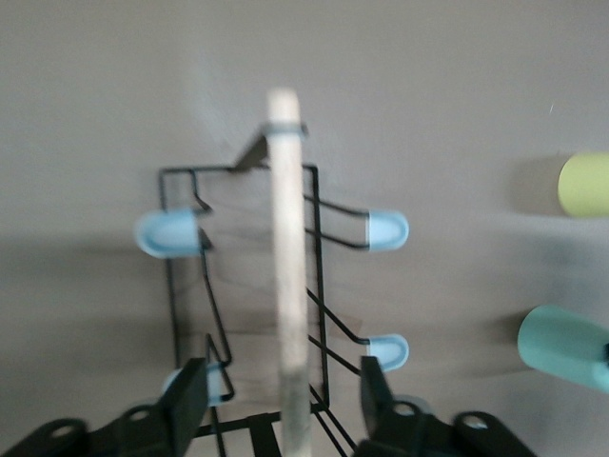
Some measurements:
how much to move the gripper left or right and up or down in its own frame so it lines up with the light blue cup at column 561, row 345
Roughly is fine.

Aligning the claw with the light blue cup at column 561, row 345 in gripper coordinates takes 270 mm to the right and 71 mm down.

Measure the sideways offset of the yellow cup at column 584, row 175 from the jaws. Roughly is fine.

309 mm to the right or so.

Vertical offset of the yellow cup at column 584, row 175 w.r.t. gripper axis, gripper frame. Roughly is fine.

Approximately 103 mm up.

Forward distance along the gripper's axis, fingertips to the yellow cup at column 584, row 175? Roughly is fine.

I'd say 241 mm.

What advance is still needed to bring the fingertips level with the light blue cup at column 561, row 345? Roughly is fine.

204 mm more.

